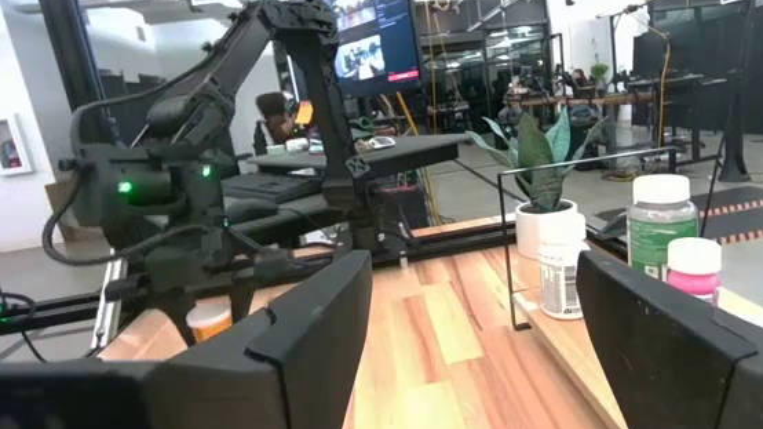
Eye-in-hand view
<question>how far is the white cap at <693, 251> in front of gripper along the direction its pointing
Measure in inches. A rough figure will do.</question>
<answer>9 inches in the pointing direction.</answer>
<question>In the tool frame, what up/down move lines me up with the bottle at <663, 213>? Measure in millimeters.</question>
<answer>Move the gripper 111 millimeters down.</answer>
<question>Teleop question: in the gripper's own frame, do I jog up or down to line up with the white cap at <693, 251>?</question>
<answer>It's down in the gripper's frame.</answer>
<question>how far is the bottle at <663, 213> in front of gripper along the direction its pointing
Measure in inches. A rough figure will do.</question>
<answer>11 inches in the pointing direction.</answer>
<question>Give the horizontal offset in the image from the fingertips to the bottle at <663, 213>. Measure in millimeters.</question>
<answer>199 millimeters right.</answer>
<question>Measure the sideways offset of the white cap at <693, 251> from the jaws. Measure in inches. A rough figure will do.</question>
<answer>About 8 inches right.</answer>
